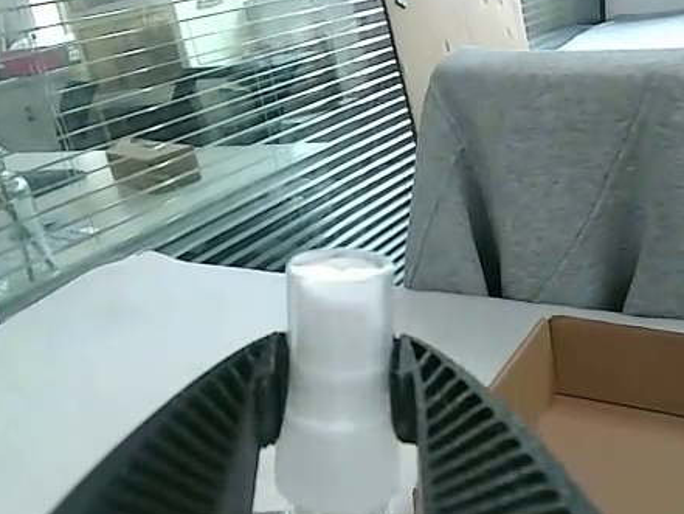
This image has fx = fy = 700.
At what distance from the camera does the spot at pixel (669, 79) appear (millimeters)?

460mm

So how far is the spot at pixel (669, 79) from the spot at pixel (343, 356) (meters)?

0.417m

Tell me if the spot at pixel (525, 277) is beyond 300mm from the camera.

yes

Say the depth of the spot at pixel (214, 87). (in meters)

1.128m

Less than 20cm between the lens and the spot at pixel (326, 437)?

yes

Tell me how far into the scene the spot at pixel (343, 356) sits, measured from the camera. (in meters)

0.129m

